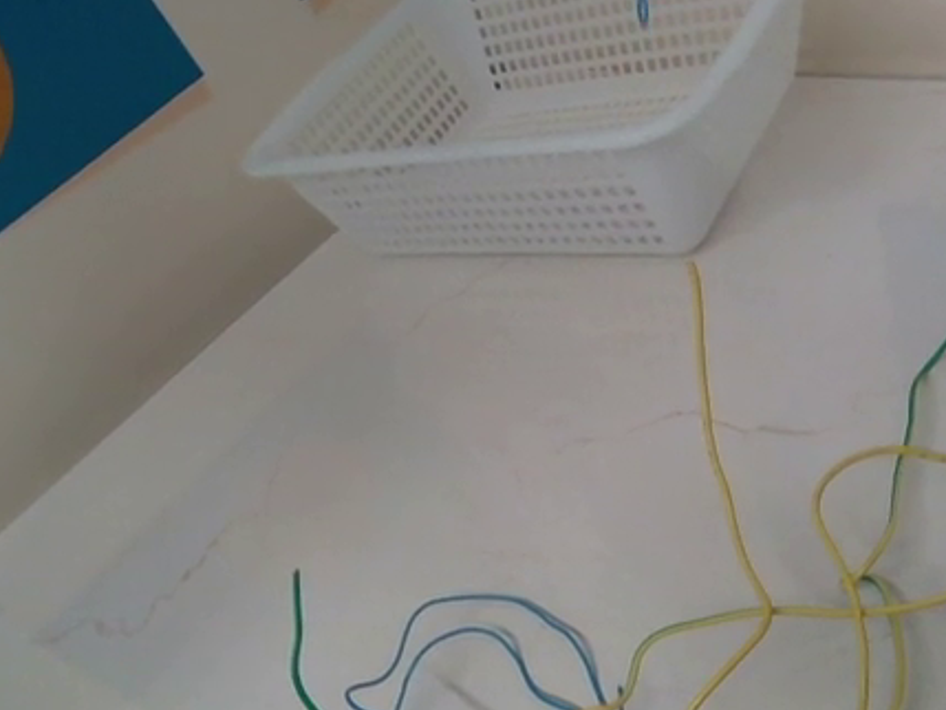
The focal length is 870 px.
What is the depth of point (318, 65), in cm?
73.5
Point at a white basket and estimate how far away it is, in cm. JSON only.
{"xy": [506, 115], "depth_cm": 71.1}
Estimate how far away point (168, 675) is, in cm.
44.8
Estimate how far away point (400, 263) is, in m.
0.631
